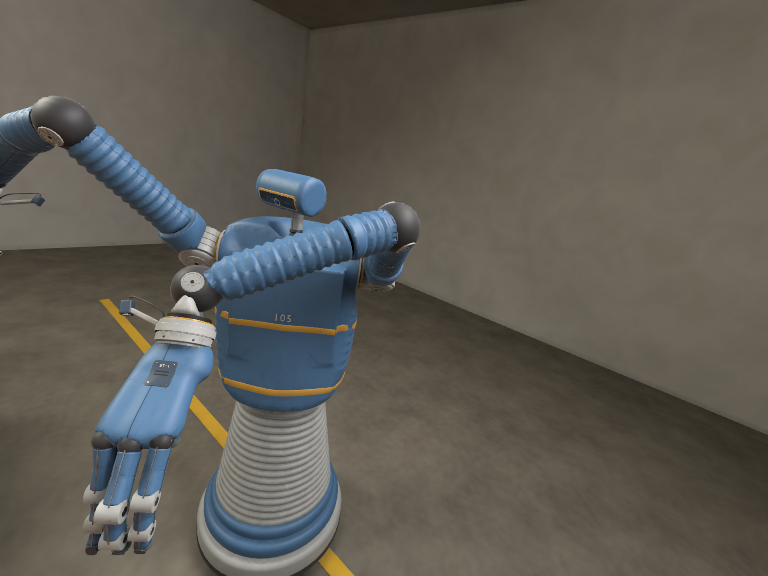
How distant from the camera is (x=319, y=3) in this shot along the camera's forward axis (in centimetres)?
468.0

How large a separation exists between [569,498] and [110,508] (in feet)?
7.476

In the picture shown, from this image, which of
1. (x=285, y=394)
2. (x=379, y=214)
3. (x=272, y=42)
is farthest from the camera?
(x=272, y=42)

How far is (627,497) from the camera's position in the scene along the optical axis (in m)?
2.080

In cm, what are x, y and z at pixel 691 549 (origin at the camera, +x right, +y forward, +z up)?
(158.3, 182.2, -134.6)

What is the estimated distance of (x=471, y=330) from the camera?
404.5 cm

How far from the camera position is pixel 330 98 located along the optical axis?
5.664 meters

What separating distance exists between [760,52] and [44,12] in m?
6.472

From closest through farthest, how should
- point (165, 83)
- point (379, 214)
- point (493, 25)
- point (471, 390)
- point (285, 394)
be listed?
point (379, 214) < point (285, 394) < point (471, 390) < point (493, 25) < point (165, 83)

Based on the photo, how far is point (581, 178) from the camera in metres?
3.607

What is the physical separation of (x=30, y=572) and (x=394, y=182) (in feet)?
15.781

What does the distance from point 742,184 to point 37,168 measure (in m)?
6.853

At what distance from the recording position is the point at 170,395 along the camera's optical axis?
0.510 meters

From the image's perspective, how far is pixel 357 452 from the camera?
2.053 m

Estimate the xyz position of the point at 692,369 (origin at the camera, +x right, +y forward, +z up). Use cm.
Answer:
(284.1, 326.0, -75.1)

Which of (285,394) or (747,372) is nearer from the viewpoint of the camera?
(285,394)

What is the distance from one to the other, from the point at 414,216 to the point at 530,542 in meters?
1.794

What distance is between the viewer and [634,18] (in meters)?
3.170

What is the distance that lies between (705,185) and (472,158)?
2220 millimetres

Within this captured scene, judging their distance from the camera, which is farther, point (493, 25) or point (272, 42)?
point (272, 42)

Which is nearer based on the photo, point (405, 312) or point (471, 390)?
point (471, 390)

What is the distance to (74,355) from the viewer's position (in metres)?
2.439

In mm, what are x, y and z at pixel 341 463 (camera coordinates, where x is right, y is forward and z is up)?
(-235, 1959, -971)
